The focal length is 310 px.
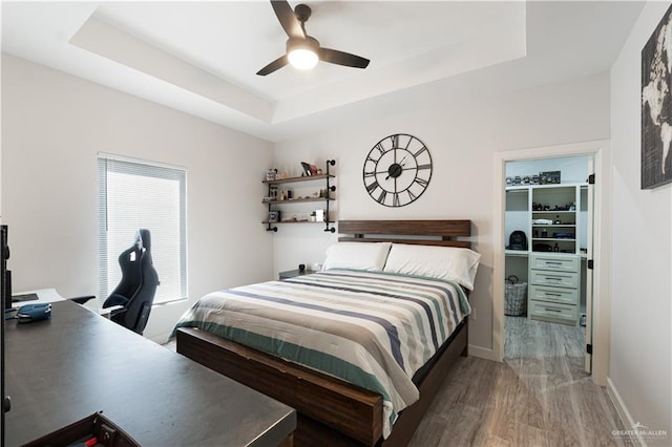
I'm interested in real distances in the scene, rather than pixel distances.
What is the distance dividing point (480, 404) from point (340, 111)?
299 centimetres

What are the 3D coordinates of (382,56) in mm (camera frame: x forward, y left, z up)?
(2822, -429, 1537)

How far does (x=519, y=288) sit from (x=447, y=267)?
2216mm

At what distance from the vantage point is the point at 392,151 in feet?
11.8

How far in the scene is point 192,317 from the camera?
2.24 meters

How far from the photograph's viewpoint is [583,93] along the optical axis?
8.52ft

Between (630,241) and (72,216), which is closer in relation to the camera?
(630,241)

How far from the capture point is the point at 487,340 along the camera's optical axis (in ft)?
9.93

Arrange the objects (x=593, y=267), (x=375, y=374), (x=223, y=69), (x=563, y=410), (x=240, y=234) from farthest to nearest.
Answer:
1. (x=240, y=234)
2. (x=223, y=69)
3. (x=593, y=267)
4. (x=563, y=410)
5. (x=375, y=374)

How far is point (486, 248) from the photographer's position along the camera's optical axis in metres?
3.03

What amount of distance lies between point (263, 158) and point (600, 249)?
396 cm

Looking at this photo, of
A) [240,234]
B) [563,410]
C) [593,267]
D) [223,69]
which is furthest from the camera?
[240,234]

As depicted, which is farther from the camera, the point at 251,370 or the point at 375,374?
the point at 251,370

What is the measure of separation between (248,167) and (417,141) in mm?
2285

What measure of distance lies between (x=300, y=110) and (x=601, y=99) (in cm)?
279

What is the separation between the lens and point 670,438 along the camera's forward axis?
141cm

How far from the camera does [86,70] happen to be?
2568 millimetres

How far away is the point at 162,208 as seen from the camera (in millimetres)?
3375

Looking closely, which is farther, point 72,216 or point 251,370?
point 72,216

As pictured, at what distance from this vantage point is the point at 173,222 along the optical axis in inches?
137

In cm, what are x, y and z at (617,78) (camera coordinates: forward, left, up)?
(230, -211, 109)

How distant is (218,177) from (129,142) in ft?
3.39

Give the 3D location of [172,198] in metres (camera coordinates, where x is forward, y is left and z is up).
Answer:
(3.46, 1.84, 0.28)
